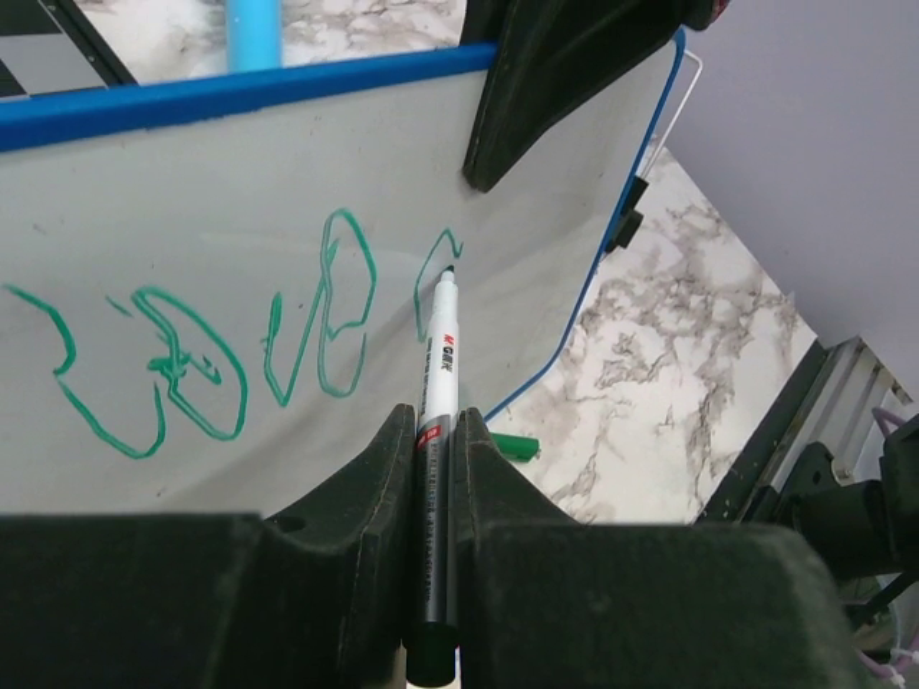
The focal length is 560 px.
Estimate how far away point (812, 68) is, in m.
0.55
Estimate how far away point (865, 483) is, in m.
0.40
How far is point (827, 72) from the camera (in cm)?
54.8
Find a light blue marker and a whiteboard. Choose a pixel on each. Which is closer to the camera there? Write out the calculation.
Light blue marker: at (256, 56), depth ≈ 33.7 cm
Whiteboard: at (218, 279), depth ≈ 12.3 cm
Comparison: 12.3 < 33.7
Closer: whiteboard
